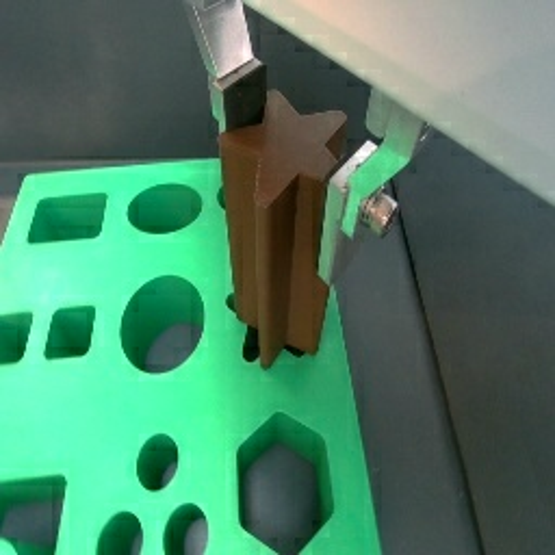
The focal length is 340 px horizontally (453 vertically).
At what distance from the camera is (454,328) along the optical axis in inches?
9.92

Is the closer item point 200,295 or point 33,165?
point 200,295

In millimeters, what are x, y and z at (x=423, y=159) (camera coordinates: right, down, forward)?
(143, -83, 315)

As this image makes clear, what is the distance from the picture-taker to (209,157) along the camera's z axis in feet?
1.172

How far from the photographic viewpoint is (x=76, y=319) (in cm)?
22.5

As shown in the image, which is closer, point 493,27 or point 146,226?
point 493,27

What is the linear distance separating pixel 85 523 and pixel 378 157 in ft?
0.602

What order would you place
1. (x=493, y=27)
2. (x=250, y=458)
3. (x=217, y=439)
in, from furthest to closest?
(x=250, y=458) > (x=217, y=439) > (x=493, y=27)

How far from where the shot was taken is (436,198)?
0.293 meters

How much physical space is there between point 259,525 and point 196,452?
6.2cm

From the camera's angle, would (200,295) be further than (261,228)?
Yes

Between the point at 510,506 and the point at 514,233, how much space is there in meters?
0.134

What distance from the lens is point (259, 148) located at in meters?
0.131

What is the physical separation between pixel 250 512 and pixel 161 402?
7.8 centimetres

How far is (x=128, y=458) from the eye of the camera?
7.05 inches

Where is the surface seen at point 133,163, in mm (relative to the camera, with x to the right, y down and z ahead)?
(-145, -90, 354)

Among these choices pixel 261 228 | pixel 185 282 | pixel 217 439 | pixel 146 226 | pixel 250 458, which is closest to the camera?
pixel 261 228

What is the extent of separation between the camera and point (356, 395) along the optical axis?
24.8 centimetres

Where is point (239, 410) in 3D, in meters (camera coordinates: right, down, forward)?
(-0.018, 0.057, 0.191)

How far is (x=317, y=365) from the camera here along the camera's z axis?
0.669 ft

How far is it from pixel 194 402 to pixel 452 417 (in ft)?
0.587

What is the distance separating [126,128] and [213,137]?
0.086 m

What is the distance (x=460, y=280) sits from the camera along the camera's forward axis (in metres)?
0.257
